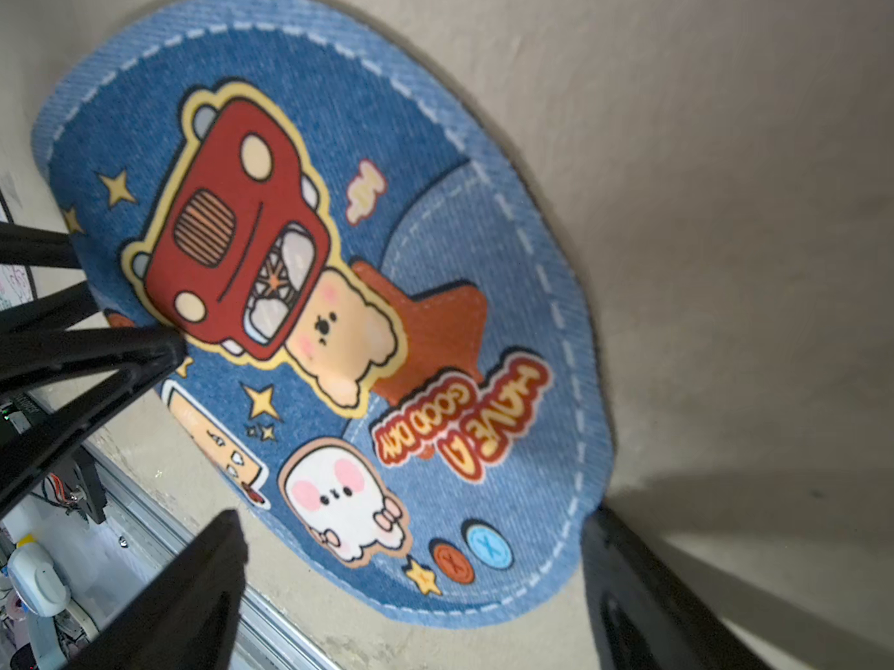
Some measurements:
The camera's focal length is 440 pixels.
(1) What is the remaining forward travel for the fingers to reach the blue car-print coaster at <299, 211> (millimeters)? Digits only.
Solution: 32
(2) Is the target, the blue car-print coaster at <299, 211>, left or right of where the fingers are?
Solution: left
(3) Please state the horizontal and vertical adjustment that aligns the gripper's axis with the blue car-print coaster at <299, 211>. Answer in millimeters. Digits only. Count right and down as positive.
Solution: [-26, -60]
